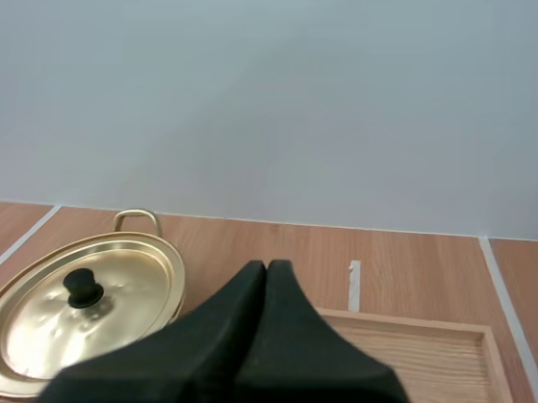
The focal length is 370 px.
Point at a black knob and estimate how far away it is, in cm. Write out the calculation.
Position in the image: (84, 287)
Endpoints: (77, 269), (89, 306)
Span in pixels = √((89 - 77)² + (306 - 269)²) = 39 px
Real span ≈ 3.3 cm
Depth = focal length · real span / span in pixels = 370 · 3.3 / 39 = 31.3 cm
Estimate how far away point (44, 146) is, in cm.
49.3
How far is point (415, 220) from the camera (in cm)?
48.3
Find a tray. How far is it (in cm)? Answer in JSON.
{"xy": [415, 323], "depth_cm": 35.5}
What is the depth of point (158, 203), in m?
0.53
